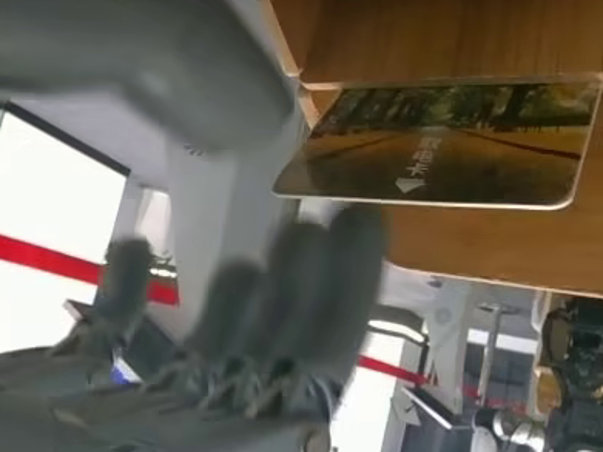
* **front-most of point (478, 113), point (589, 275):** Point (478, 113).
* **point (478, 121) observed depth:** 0.136 m.
* **estimated depth of point (552, 51):** 0.138 m.
